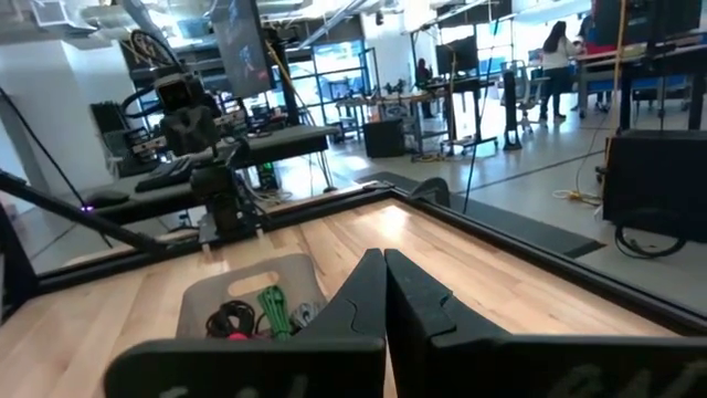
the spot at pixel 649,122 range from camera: 4.07 meters
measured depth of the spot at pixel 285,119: 1.55 meters
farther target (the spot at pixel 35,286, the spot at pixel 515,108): The spot at pixel 515,108
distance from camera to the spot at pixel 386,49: 5.79 meters
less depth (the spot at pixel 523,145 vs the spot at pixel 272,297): The spot at pixel 272,297
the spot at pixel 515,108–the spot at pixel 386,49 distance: 2.24 meters
